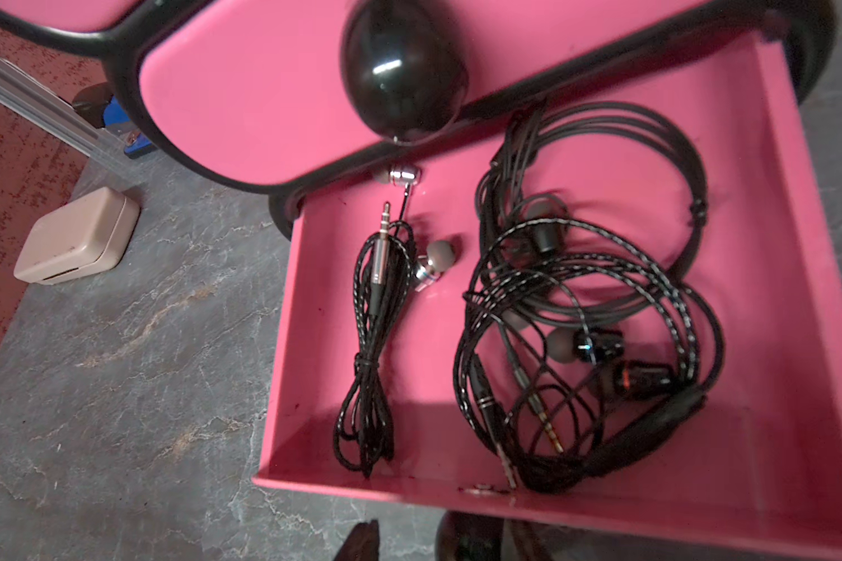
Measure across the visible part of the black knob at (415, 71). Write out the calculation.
Real size ≈ 2.8 cm
Edge pixels: (341, 71), (466, 71)
Size in the image = 466 - 341 = 125 px
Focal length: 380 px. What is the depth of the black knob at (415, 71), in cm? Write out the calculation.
Distance from the camera = focal length · real size / size in the image = 380 · 2.8 / 125 = 8.5 cm
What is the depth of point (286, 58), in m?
0.10
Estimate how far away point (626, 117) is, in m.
0.14
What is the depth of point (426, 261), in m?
0.16
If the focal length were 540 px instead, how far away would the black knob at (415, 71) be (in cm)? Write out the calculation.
Distance from the camera = focal length · real size / size in the image = 540 · 2.8 / 125 = 12.1 cm
